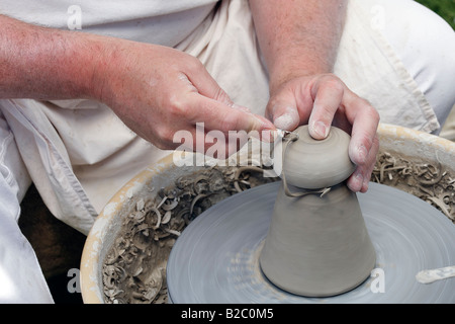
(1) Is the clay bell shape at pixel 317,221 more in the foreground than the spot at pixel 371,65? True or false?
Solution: true
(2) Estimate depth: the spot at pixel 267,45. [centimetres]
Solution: The depth is 108.6 centimetres.
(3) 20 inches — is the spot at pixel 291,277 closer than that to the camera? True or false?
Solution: false
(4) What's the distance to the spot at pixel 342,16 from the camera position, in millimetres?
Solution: 1121 millimetres.
